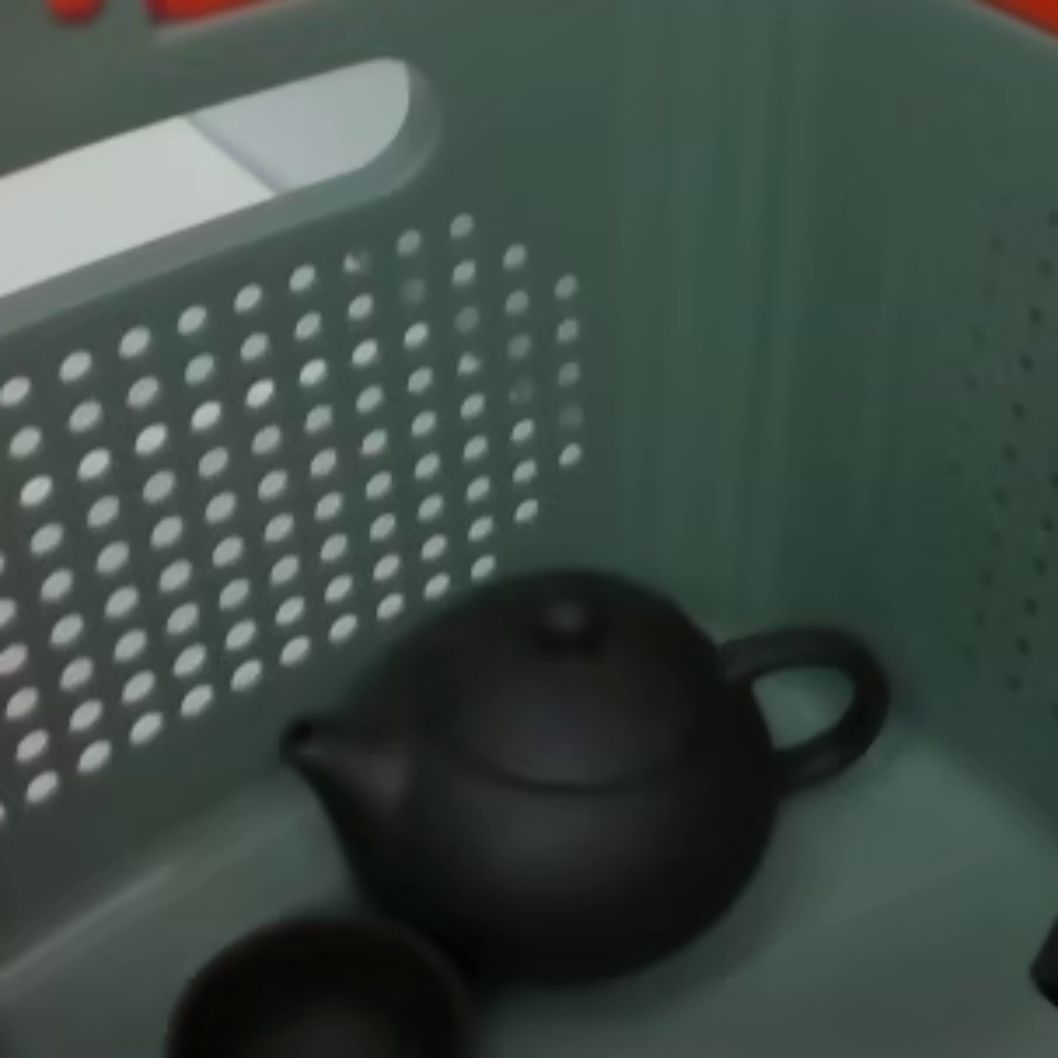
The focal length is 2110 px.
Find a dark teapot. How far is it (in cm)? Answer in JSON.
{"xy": [553, 776], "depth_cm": 36.0}
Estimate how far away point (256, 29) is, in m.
0.329
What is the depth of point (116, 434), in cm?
34.7
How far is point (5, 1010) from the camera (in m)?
0.375
